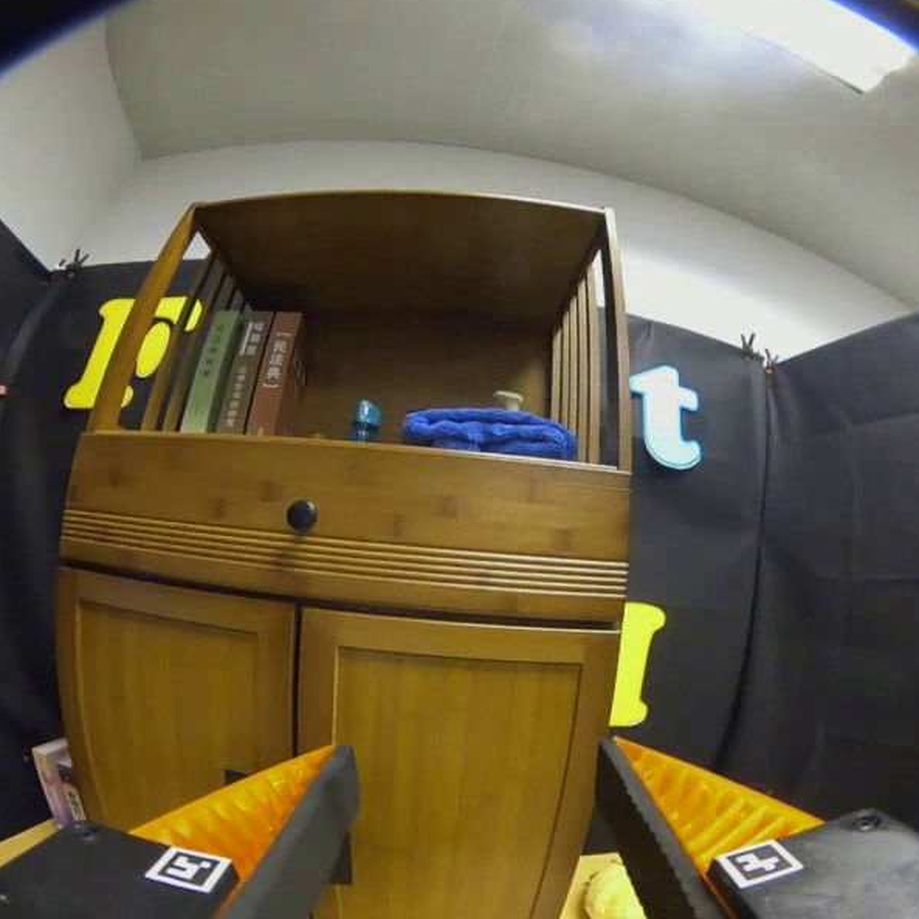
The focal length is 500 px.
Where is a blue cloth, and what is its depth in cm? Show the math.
Position in the image: (471, 430)
Opposite edges: (404, 421), (575, 438)
Size in pixels = sqrt((575 - 404)^2 + (438 - 421)^2) = 172 px
True size: about 17.1 cm
Distance = focal length * true size / size in pixels = 500 * 17.1 / 172 = 49.7 cm
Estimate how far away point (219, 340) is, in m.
0.570
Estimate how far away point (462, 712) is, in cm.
39.8
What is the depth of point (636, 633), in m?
0.980
